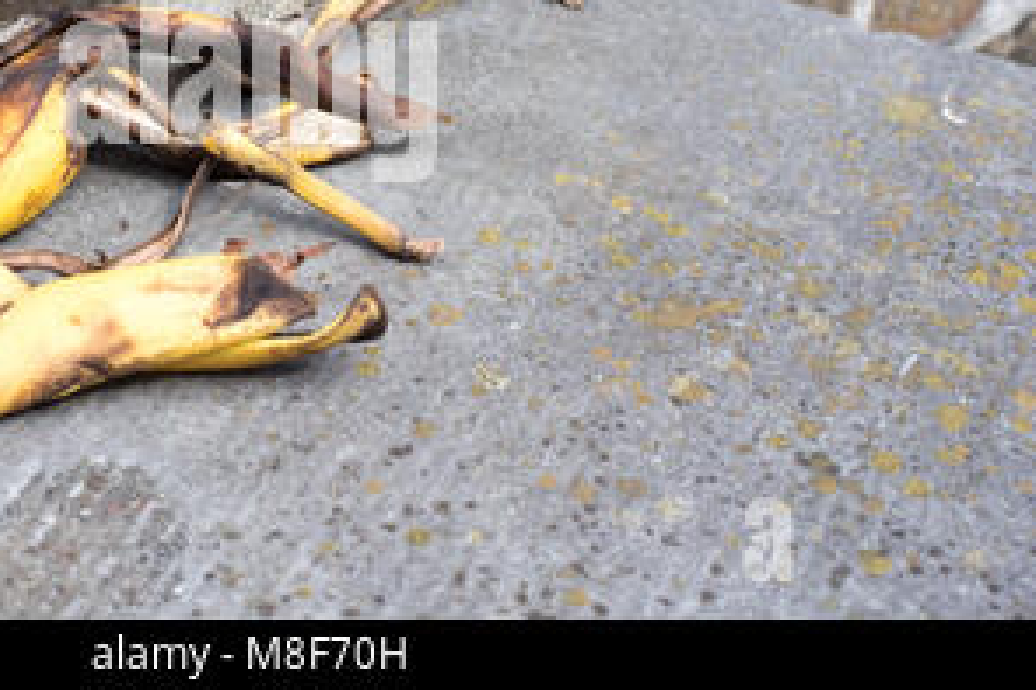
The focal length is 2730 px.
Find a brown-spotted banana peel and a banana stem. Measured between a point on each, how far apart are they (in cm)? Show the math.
Brown-spotted banana peel: at (334, 120), depth ≈ 87.2 cm
Banana stem: at (316, 194), depth ≈ 82.1 cm
Difference in the image plane ≈ 2.3 cm
Depth difference = 87.2 − 82.1 = 5.1 cm
Total distance = √(difference in the image plane² + depth difference²) = √(2.3² + 5.1²) = 5.6 cm
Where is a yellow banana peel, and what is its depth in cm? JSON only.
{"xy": [22, 330], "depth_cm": 74.4}
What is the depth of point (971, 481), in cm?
72.1
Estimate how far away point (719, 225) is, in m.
0.829
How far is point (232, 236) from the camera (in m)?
0.831
